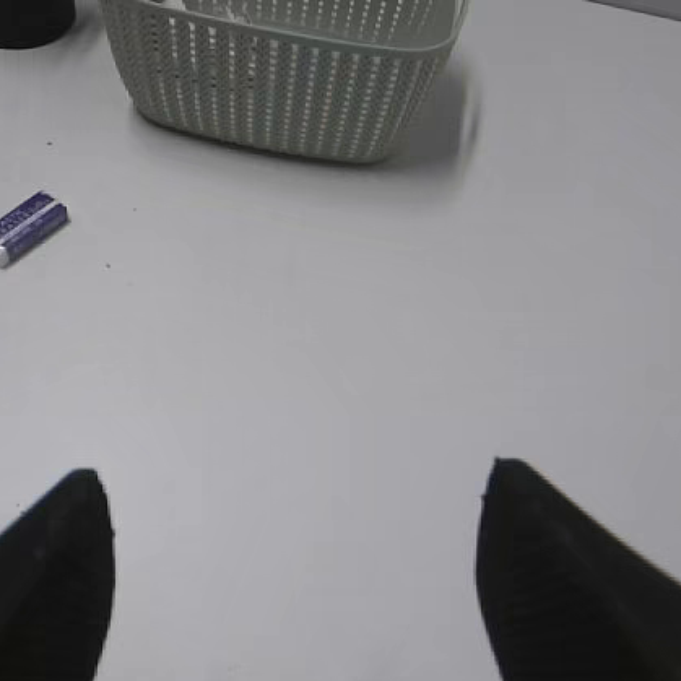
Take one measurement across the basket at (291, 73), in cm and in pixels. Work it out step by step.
Actual size ≈ 18.0 cm
Opposite edges: (124, 82), (431, 82)
Size in pixels = 431 - 124 = 307 px
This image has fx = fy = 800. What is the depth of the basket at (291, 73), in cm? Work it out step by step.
Distance = focal length × actual size / size in pixels = 800 × 18.0 / 307 = 46.9 cm
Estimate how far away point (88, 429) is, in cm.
37.6
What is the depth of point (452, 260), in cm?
46.3
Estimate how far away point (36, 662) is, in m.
0.089
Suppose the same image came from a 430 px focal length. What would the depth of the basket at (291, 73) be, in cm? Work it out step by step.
Distance = focal length × actual size / size in pixels = 430 × 18.0 / 307 = 25.2 cm
